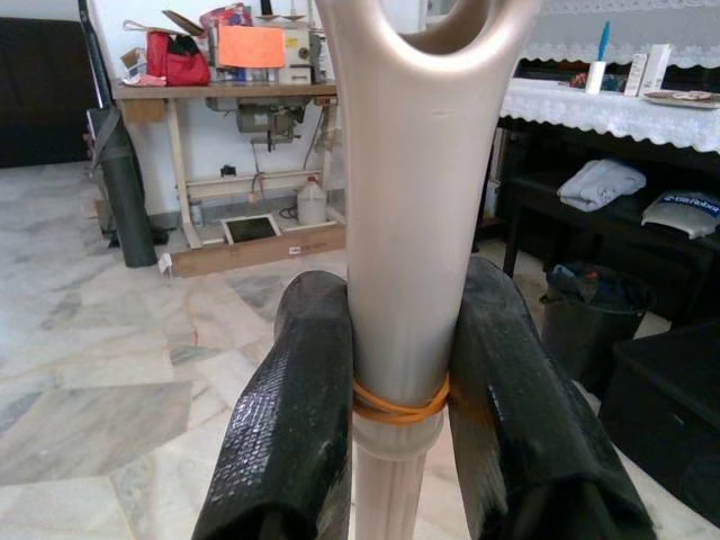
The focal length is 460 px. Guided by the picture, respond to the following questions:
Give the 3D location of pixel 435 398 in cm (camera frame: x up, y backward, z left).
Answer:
(-2.5, -8.9, -1.3)

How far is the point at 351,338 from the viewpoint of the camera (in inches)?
3.35

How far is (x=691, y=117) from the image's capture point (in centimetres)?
123.9

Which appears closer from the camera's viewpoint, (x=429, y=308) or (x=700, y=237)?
(x=429, y=308)

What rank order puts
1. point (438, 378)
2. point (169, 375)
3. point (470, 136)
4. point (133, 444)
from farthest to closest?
point (169, 375) → point (133, 444) → point (438, 378) → point (470, 136)

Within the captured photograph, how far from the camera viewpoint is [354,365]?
89 millimetres

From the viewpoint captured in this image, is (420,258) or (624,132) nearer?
(420,258)

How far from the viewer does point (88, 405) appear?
1198 mm

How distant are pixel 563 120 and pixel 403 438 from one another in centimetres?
168.3

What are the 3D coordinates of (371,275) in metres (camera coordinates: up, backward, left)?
(-0.001, -0.075, -0.001)

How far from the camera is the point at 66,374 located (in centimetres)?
130.5

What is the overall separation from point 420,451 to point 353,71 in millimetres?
78

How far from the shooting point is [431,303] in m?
0.076

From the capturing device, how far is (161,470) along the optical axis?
1.029m

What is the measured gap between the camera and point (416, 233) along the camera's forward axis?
0.069 m

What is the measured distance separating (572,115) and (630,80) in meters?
0.187

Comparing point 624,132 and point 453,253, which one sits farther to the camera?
point 624,132

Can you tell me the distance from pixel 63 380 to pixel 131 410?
0.856ft

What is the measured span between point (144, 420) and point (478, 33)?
1.309 metres

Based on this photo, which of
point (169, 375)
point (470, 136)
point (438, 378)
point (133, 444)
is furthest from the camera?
point (169, 375)

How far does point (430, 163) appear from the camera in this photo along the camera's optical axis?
6.4 centimetres

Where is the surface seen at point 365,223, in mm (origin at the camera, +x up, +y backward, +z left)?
(7, -71, 1)

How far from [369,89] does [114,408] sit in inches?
53.93
